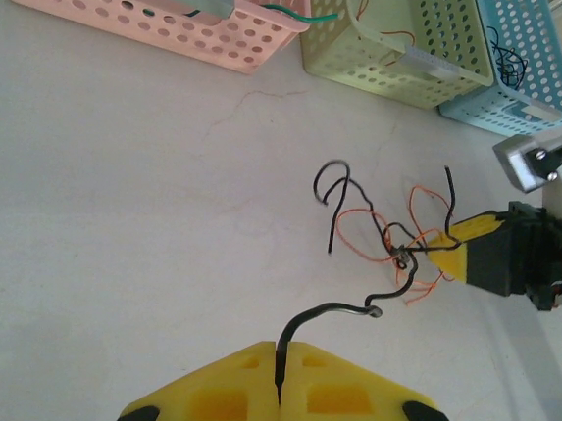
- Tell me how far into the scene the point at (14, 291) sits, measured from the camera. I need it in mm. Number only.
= 222
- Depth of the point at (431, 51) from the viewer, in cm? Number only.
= 50.2
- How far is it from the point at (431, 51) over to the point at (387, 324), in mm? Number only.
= 355
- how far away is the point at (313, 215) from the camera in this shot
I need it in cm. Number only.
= 35.2
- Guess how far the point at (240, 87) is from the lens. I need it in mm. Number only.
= 350
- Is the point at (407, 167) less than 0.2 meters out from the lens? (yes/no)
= no
